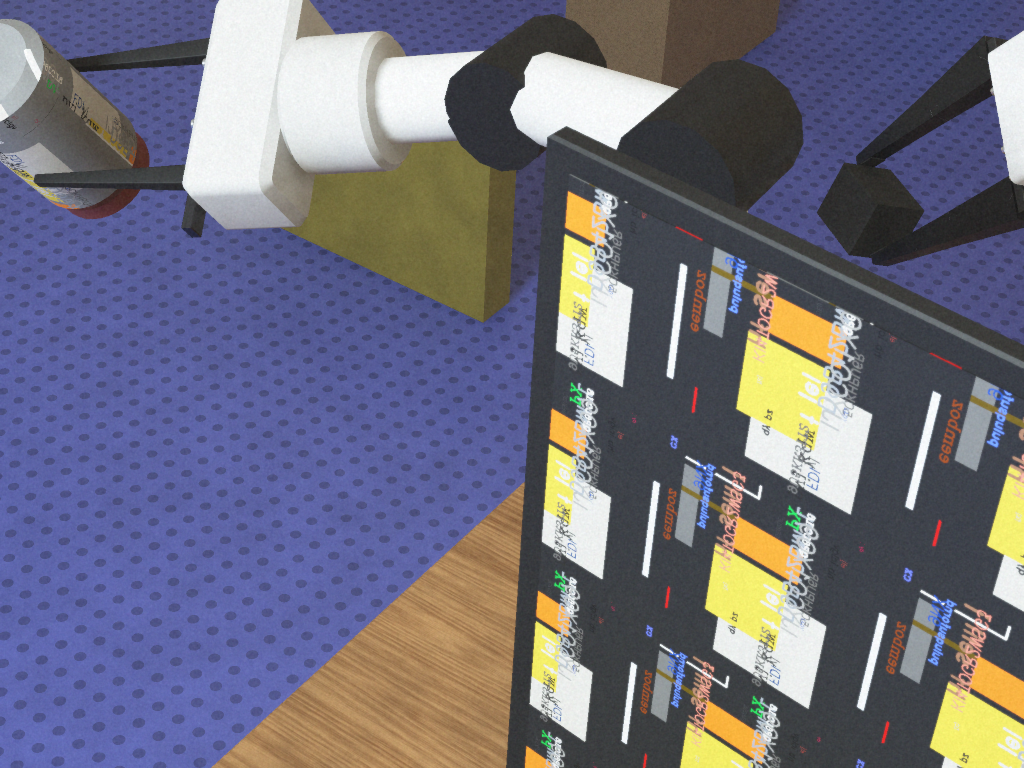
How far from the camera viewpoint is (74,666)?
1932mm

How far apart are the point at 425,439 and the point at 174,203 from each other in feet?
2.03

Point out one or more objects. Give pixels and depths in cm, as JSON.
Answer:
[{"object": "jar", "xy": [61, 124], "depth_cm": 93.3}]

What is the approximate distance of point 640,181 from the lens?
493 millimetres

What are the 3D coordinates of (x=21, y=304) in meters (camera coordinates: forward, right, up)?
(2.414, -0.641, 0.104)

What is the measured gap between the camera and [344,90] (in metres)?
0.87

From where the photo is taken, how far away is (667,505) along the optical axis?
0.55 m

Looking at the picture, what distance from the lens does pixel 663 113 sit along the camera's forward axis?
71.4 cm

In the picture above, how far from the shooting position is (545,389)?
56.0cm

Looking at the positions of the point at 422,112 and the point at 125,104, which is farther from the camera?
the point at 125,104

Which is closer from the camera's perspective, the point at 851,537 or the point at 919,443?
the point at 919,443

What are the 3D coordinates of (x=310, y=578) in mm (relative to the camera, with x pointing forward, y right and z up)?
(2047, -223, -215)

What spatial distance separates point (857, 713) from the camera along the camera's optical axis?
53.2 cm

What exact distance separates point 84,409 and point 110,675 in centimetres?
44.1

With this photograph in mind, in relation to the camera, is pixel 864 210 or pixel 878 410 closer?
pixel 878 410

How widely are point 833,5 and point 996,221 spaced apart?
2278 millimetres

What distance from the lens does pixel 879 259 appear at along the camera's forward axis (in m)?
1.07

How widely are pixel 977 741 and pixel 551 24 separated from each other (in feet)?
1.54
